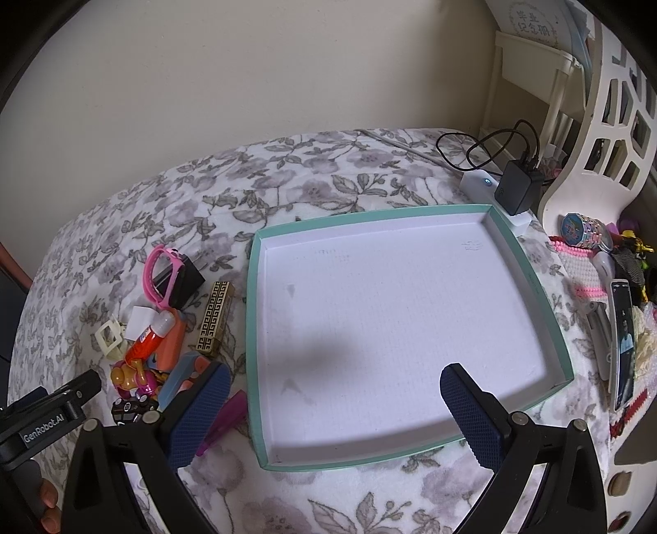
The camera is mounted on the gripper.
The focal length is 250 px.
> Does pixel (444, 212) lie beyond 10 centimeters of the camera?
Yes.
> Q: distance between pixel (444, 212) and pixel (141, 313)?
Approx. 37.6 centimeters.
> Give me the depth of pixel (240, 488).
Approx. 16.0 centimeters.
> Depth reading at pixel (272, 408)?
Approx. 19.8 centimeters.
